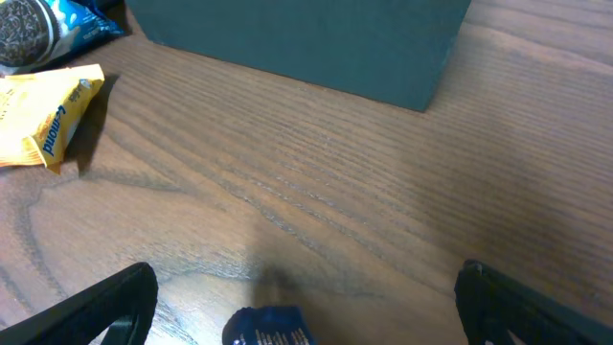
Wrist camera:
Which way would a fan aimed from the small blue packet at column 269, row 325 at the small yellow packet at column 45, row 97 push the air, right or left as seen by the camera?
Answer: Left
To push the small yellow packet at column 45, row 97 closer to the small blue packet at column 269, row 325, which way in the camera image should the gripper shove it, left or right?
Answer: Right
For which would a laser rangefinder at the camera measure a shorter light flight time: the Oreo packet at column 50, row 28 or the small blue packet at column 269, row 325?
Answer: The small blue packet
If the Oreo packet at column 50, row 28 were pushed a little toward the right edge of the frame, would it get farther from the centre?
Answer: No
